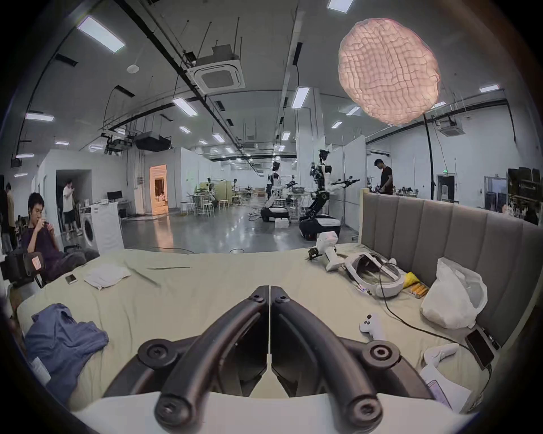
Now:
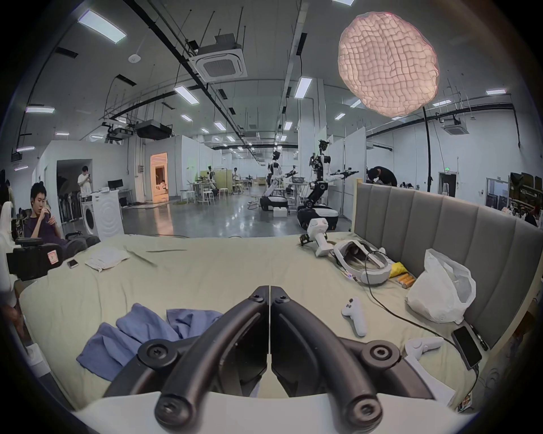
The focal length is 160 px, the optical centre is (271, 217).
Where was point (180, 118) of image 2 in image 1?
[179, 130]
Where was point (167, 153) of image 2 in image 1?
[166, 164]
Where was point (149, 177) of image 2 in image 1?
[149, 189]
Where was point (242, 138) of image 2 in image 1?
[240, 150]
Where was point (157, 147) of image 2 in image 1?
[157, 159]
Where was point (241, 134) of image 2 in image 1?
[240, 145]
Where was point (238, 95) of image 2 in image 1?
[236, 106]
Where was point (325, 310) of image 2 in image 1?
[344, 328]
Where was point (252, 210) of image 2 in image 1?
[252, 221]
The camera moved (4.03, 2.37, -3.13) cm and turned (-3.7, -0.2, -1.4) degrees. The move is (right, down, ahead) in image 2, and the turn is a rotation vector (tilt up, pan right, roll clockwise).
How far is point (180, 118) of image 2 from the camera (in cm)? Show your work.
In image 1: (179, 130)
Lens distortion: too large to triangulate
Depth ≈ 547.9 cm
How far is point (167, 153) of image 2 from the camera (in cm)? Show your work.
In image 1: (166, 164)
Lens distortion: too large to triangulate
Depth ≈ 573.0 cm
